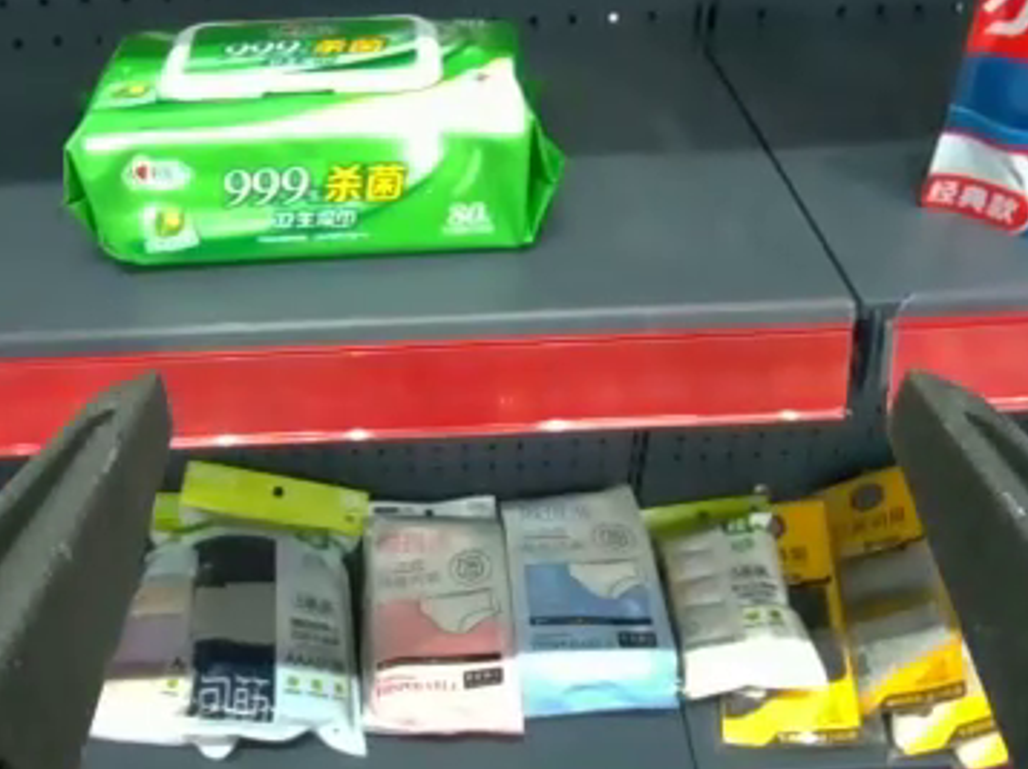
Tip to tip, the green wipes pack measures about 19 centimetres.
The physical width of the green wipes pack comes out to 11 centimetres.
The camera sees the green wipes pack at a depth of 38 centimetres.
